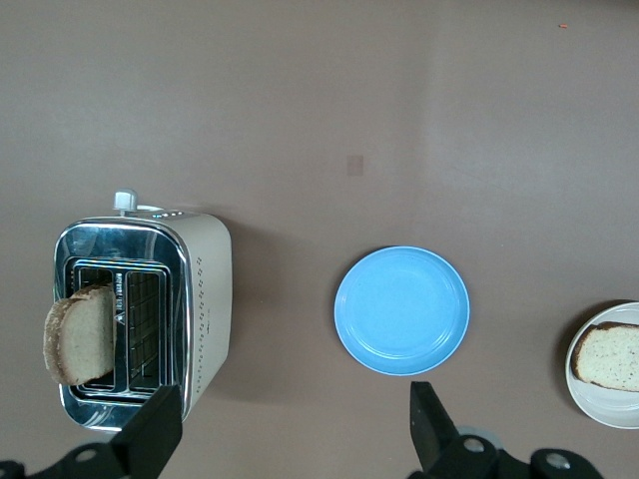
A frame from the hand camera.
Q: Should the end effector go left or right so it's aligned with the blue plate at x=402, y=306?
A: right
Q: Alignment to the toaster, two components please: lateral and vertical. [meters]
A: left: 0.160 metres / up: 0.023 metres
Q: What is the depth gap between the gripper fingertips and the blue plate, along the approach direction only, in meters?
A: 0.419 metres
Q: how much further forward from the jaw tips to the toaster
[meters]
A: 0.249 metres
